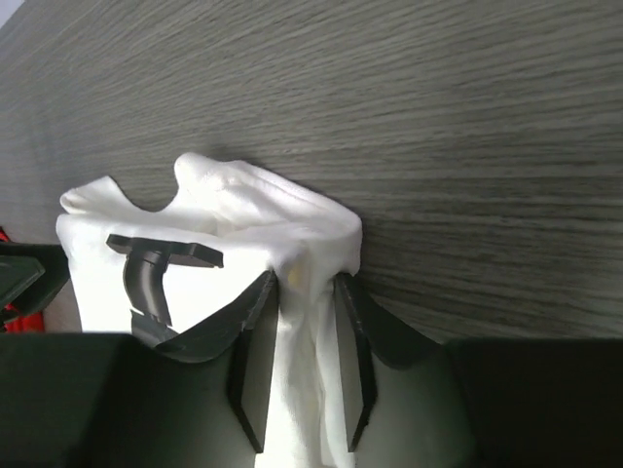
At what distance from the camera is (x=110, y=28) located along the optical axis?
0.242 m

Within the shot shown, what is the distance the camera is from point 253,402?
0.088 m

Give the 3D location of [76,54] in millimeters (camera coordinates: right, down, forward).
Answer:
(-178, -135, 284)

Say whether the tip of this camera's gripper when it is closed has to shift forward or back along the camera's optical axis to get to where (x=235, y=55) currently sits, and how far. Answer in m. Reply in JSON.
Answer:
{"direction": "forward", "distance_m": 0.022}

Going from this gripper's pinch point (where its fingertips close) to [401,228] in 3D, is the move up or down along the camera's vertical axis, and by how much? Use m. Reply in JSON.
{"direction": "up", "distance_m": 0.020}

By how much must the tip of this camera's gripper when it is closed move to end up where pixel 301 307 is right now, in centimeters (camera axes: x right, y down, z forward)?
(-0.2, 1.0, -0.7)

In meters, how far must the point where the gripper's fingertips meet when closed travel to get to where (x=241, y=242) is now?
0.031

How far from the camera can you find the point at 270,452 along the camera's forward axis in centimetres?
15.9

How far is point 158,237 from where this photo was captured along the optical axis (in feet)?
0.648

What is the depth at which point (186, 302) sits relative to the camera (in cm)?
19.3

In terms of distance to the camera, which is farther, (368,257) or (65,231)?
(65,231)

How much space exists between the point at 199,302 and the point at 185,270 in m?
0.017

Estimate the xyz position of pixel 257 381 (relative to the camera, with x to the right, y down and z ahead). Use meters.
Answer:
(-0.013, 0.036, 0.092)

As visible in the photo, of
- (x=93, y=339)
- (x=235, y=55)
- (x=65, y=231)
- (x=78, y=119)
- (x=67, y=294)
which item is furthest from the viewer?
(x=67, y=294)

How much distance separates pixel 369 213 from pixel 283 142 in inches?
1.97

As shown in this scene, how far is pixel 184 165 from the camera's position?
190 millimetres

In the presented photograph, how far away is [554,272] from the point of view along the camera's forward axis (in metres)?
0.104

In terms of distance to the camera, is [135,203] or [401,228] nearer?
[401,228]

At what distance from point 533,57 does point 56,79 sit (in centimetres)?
36.0

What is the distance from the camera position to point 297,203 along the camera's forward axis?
0.157 metres

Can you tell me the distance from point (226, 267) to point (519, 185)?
115mm

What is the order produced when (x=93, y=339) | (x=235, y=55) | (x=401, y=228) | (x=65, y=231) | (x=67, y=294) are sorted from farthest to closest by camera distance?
(x=67, y=294) > (x=65, y=231) > (x=235, y=55) > (x=401, y=228) > (x=93, y=339)

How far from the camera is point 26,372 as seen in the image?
33 mm

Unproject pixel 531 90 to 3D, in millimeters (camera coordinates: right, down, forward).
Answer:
(58, -38, 100)

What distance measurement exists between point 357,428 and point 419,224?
72 millimetres
